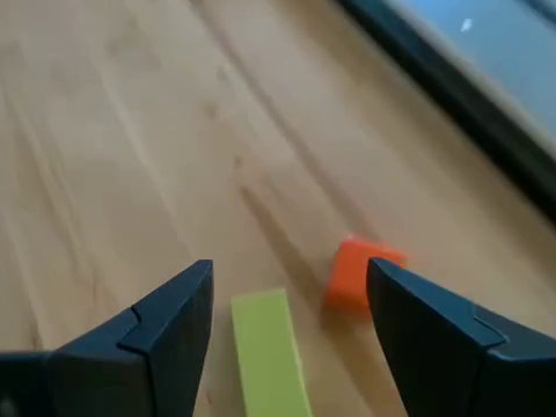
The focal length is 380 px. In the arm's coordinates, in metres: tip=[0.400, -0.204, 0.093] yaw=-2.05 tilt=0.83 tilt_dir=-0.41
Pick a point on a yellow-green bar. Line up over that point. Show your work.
Yellow-green bar: pixel (272, 383)
Going straight down, the gripper lands at: (294, 326)
Offset right in the image ≈ -0.011 m
Offset up in the image ≈ -0.026 m
Image right, in the arm's axes = (cos(yaw), sin(yaw)) = (cos(-2.05), sin(-2.05)) = (-0.461, -0.887)
Image up, in the arm's axes = (-sin(yaw), cos(yaw)) = (0.887, -0.461)
Move = offset right * image right + offset up * image up = -0.011 * (-0.461, -0.887) + (-0.026) * (0.887, -0.461) = (-0.018, 0.022) m
Target = tip + move = (0.400, -0.204) + (-0.018, 0.022) = (0.382, -0.182) m
Distance to move = sqrt((-0.018)^2 + 0.022^2) = 0.028 m
Lined up already (within 0.02 m)? 0.028 >= 0.02, so no
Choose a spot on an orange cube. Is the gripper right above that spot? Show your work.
Orange cube: pixel (348, 283)
Going straight down, the gripper lands at: (294, 326)
Offset right in the image ≈ 0.025 m
Offset up in the image ≈ 0.016 m
Image right, in the arm's axes = (cos(yaw), sin(yaw)) = (cos(-2.05), sin(-2.05)) = (-0.461, -0.887)
Image up, in the arm's axes = (-sin(yaw), cos(yaw)) = (0.887, -0.461)
Move = offset right * image right + offset up * image up = 0.025 * (-0.461, -0.887) + 0.016 * (0.887, -0.461) = (0.003, -0.030) m
Target = tip + move = (0.400, -0.204) + (0.003, -0.030) = (0.403, -0.234) m
Distance to move = sqrt(0.003^2 + (-0.030)^2) = 0.030 m
Lined up (within 0.02 m)? 0.030 >= 0.02, so no
